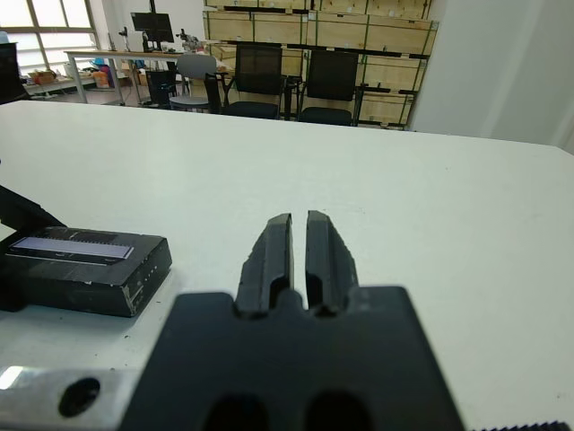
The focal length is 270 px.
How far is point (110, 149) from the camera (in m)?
0.394
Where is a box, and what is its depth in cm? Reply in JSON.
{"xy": [100, 285], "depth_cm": 15.7}
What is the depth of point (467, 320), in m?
0.181
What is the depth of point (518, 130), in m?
1.772
